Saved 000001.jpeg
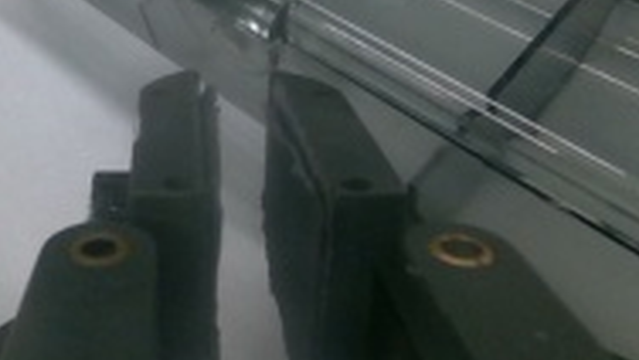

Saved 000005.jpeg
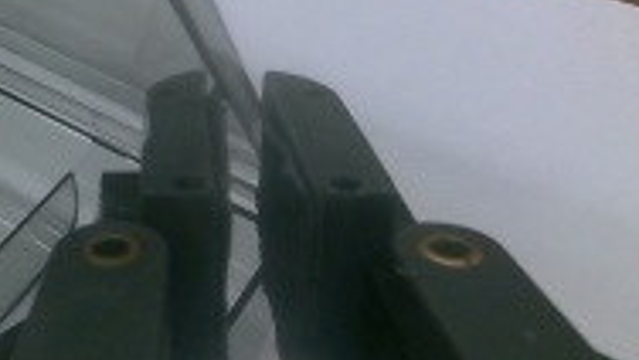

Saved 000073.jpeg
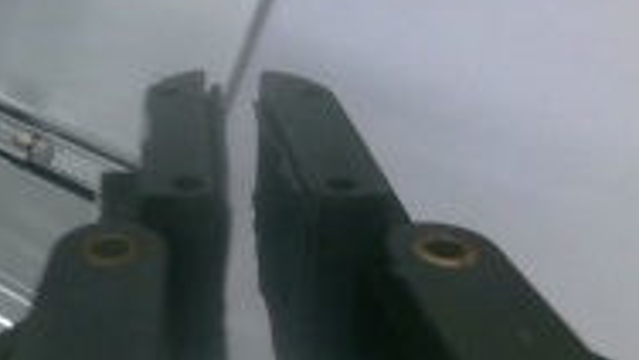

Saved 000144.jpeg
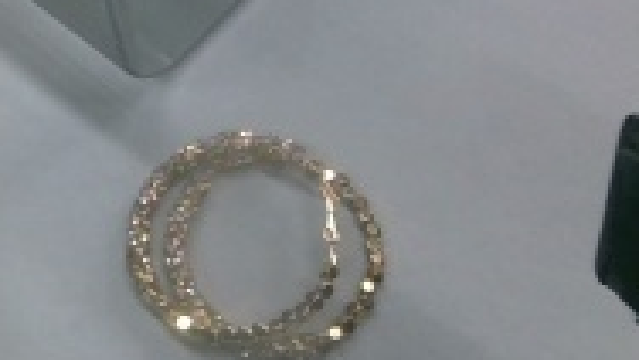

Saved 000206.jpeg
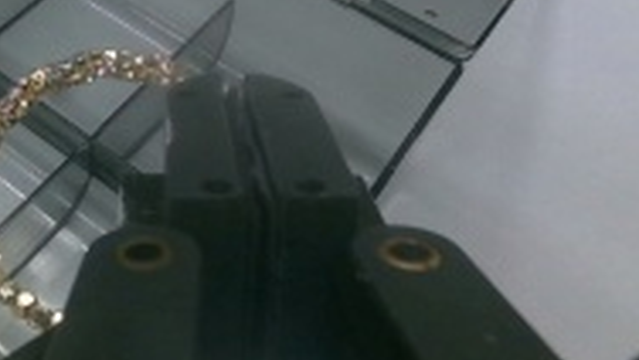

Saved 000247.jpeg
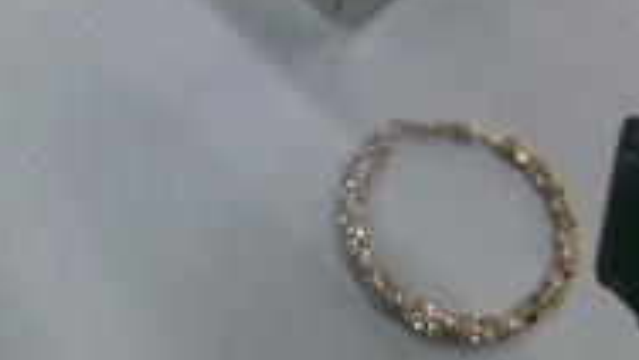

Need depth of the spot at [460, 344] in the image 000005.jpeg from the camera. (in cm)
6.1 cm.
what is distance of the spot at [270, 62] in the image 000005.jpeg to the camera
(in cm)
25.4 cm.
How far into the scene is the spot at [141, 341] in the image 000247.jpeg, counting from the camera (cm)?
13.7 cm.
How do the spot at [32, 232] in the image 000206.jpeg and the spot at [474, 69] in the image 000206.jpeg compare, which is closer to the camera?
The spot at [32, 232] in the image 000206.jpeg.
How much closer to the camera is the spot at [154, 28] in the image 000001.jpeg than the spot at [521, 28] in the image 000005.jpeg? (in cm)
14.9 cm.
